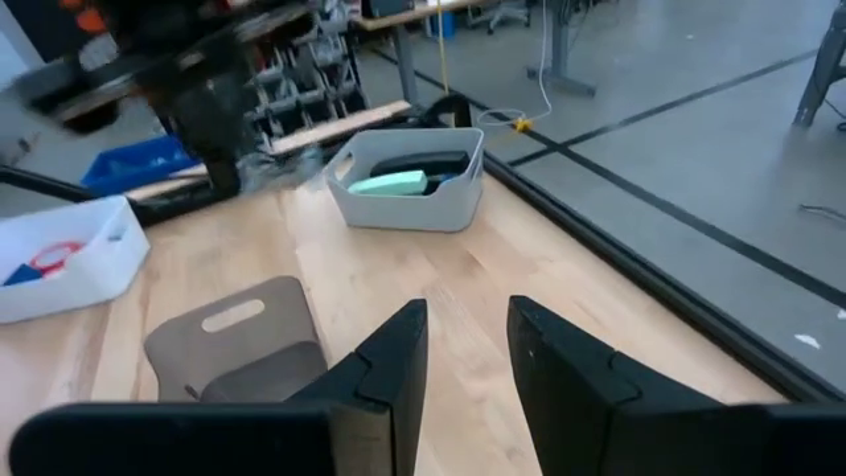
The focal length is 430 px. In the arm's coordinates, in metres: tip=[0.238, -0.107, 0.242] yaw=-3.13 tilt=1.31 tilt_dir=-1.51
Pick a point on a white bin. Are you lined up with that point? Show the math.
White bin: pixel (450, 198)
Spot straight below the gripper: below the picture
Offset right in the picture: about -0.011 m
Offset up in the picture: about 0.368 m
Picture right, in the arm's axes = (cos(yaw), sin(yaw)) = (cos(-3.13), sin(-3.13)) = (-1.000, -0.012)
Picture up, in the arm's axes = (-sin(yaw), cos(yaw)) = (0.012, -1.000)
Move = offset right * picture right + offset up * picture up = -0.011 * (-1.000, -0.012) + 0.368 * (0.012, -1.000) = (0.015, -0.368) m
Goal = tip + move = (0.238, -0.107) + (0.015, -0.368) = (0.253, -0.475) m
Distance to move = sqrt(0.015^2 + (-0.368)^2) = 0.368 m
Lined up (within 0.02 m)? 0.368 >= 0.02, so no
